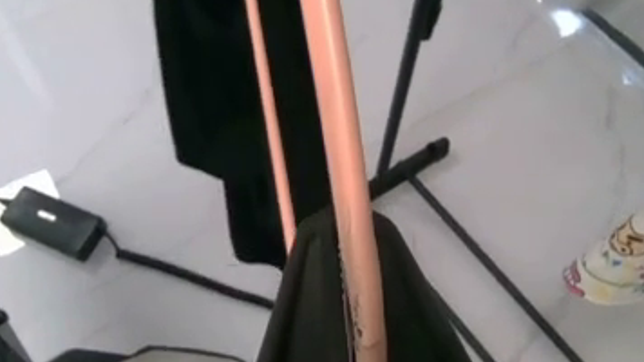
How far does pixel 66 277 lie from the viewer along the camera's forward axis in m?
1.181

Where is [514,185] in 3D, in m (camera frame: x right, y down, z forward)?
(0.439, 0.013, 1.365)

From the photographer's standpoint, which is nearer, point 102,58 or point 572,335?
point 572,335

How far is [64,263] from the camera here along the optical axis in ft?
3.930

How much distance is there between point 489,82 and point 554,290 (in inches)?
22.13

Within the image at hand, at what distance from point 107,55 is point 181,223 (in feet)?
1.735

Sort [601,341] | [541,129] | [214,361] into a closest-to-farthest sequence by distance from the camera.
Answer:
[214,361]
[601,341]
[541,129]

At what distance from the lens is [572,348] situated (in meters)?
1.161

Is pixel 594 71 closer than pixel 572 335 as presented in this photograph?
No

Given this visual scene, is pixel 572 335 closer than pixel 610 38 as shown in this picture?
Yes

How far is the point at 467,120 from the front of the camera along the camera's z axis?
145.7 cm

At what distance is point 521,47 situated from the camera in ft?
5.213

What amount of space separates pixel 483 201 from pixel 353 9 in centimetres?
64.5

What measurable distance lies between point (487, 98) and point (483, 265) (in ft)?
1.507

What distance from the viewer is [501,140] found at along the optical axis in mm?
1432

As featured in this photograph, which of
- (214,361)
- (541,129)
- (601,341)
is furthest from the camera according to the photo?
(541,129)

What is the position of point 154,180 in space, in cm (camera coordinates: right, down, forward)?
(-37.8, -0.1, 130.8)

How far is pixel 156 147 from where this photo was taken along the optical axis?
1354mm

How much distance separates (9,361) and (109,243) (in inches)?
35.44

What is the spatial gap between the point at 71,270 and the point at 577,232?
1.101 metres

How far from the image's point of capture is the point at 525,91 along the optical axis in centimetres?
151.3

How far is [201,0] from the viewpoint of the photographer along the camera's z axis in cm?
43.2

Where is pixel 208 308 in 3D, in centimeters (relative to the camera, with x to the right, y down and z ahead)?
(-23.0, 25.9, 115.8)
